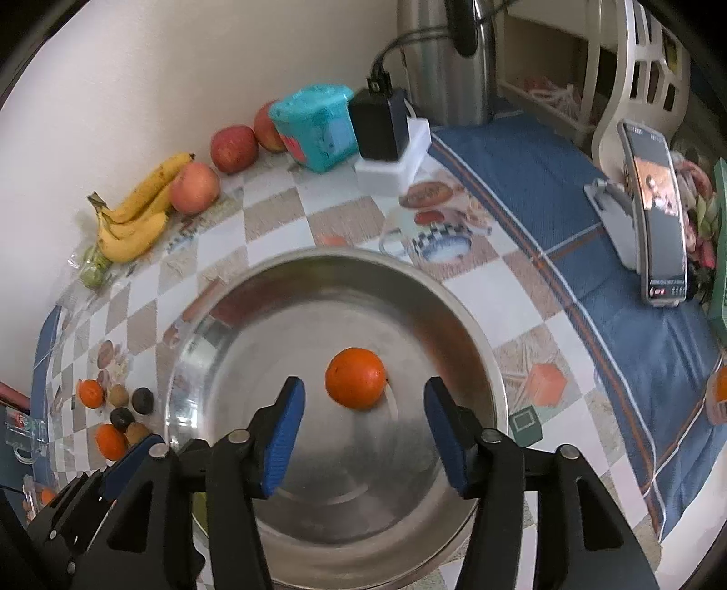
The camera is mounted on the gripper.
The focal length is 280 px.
### Sharing only one half of the picture, left or right, which half would mostly leave out the bowl @ (x=477, y=350)?
Left.

### Which vertical line of a 3x3 composition grid lies closer to the bowl @ (x=477, y=350): right or left?
Right.

